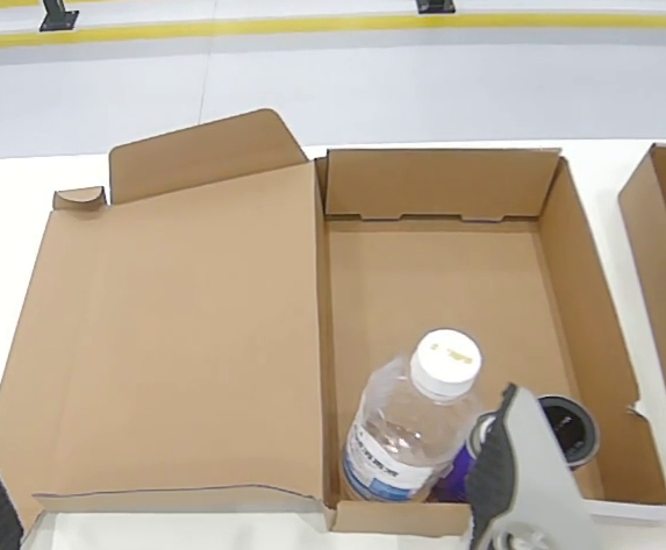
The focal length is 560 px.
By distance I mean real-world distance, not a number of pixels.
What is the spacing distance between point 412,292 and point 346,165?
0.13 m

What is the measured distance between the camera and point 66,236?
522mm

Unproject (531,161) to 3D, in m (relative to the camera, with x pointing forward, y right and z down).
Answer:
(0.535, 0.172, -0.097)

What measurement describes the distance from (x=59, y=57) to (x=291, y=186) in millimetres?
2050

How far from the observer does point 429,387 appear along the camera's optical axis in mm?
274

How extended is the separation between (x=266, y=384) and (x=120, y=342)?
13.8 cm

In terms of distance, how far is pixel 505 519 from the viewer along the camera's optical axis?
91 mm

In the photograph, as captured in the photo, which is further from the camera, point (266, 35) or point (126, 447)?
point (266, 35)

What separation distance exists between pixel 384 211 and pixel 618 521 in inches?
12.89

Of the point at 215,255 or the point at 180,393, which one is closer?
the point at 180,393

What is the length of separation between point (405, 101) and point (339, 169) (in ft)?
5.17

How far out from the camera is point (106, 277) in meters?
0.49

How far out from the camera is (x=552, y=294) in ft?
1.72

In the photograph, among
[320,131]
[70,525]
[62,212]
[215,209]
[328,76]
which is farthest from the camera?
[328,76]

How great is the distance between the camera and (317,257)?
1.513 ft

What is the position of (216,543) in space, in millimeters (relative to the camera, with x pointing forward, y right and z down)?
(373, -82, 194)

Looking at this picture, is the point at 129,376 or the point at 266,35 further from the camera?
the point at 266,35

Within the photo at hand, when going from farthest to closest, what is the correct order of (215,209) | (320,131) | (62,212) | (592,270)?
(320,131), (62,212), (215,209), (592,270)

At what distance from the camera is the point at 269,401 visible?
0.38 meters

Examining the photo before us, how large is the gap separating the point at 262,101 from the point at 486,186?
158.1cm

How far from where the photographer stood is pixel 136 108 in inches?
76.69

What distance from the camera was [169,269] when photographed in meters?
0.48

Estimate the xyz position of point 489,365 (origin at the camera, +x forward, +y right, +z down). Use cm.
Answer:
(47.8, 12.9, 7.6)
